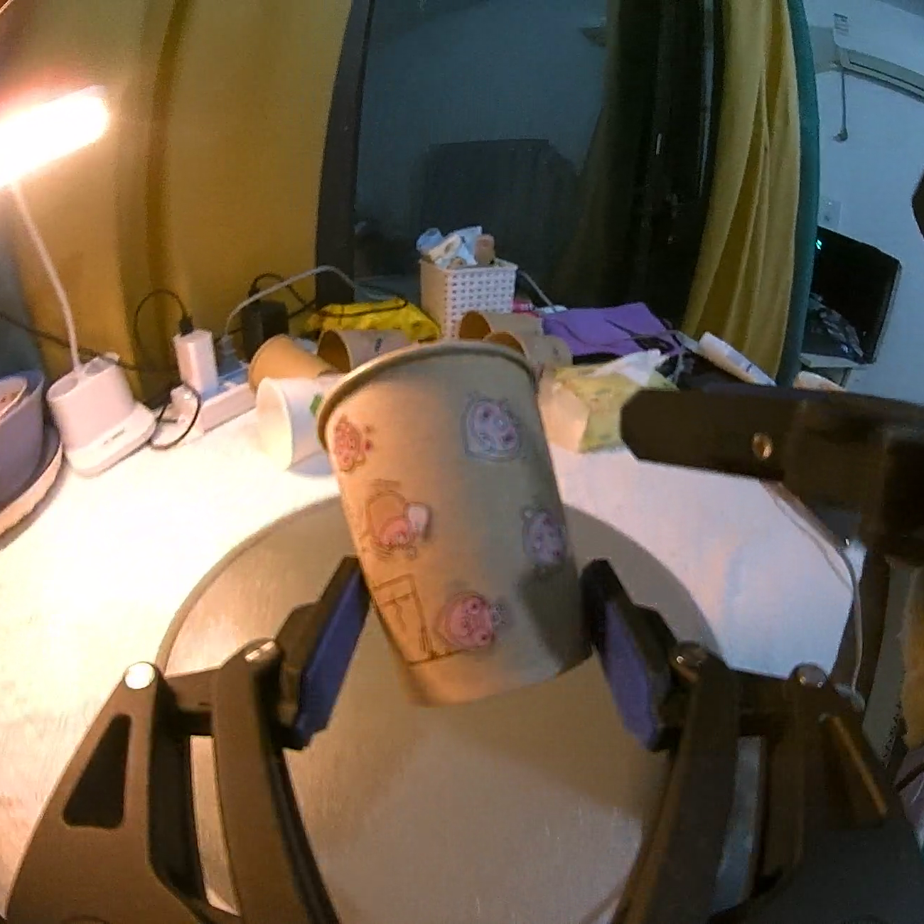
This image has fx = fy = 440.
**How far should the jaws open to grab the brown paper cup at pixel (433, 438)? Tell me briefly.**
Best guess: 5.3 centimeters.

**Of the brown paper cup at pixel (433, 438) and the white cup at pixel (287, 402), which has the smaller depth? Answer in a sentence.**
I'd say the brown paper cup.

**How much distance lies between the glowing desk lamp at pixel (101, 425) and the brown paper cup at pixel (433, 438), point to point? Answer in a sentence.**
It's about 41.5 centimeters.

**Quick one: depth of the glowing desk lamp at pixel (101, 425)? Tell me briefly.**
Roughly 31.3 centimeters from the viewpoint.

